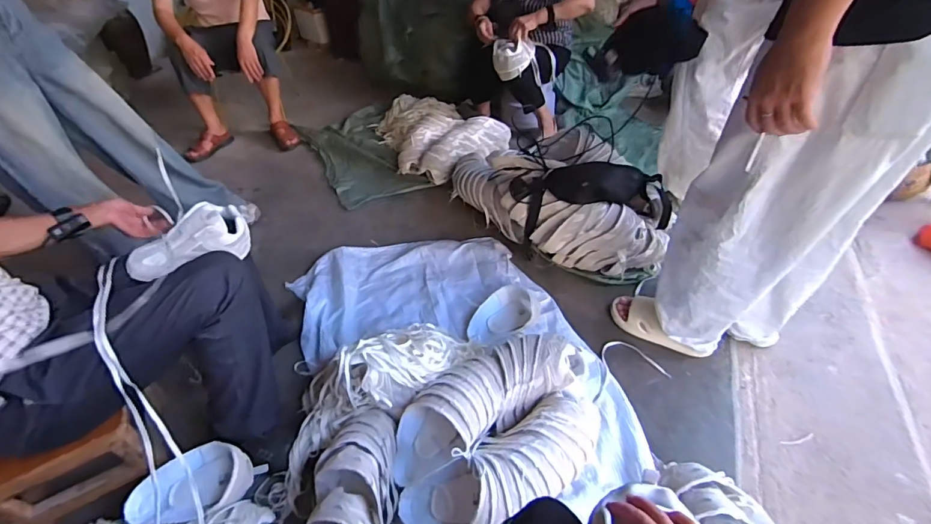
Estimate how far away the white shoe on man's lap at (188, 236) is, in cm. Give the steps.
Opposite edges: (125, 263), (250, 234)
Actual size ≈ 26.1 cm
Size in pixels = √((250 − 125)² + (263 − 234)²) = 128 px
Focal length ≈ 450 px
Distance from the camera = focal length × actual size ÷ size in pixels = 450 × 26.1 ÷ 128 = 91.8 cm
